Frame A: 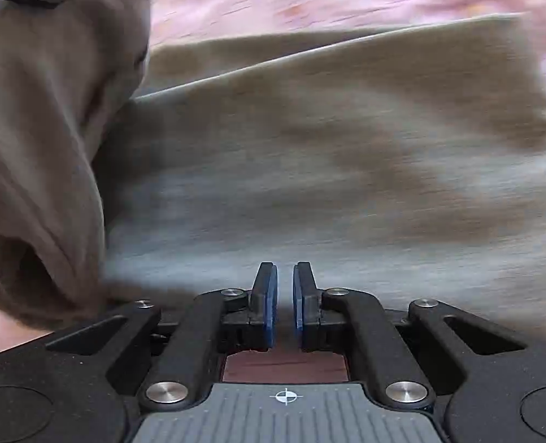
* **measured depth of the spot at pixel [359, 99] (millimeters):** 186
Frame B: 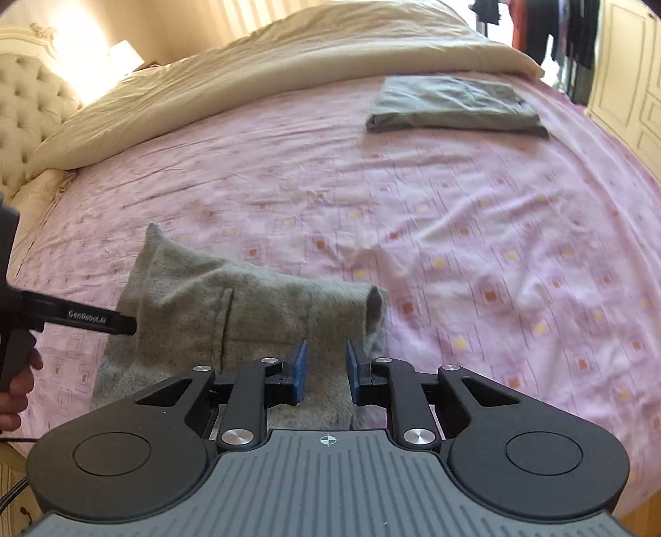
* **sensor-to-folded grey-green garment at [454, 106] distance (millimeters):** 449
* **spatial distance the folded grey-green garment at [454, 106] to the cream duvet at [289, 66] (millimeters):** 463
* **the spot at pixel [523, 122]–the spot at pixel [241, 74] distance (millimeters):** 721
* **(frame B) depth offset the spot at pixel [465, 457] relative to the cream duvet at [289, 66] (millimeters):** -621
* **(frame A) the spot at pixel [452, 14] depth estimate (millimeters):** 215
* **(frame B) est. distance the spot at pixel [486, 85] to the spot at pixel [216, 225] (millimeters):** 599
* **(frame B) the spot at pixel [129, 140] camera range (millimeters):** 749
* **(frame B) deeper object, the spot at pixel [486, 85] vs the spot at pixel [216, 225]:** spot at pixel [486, 85]
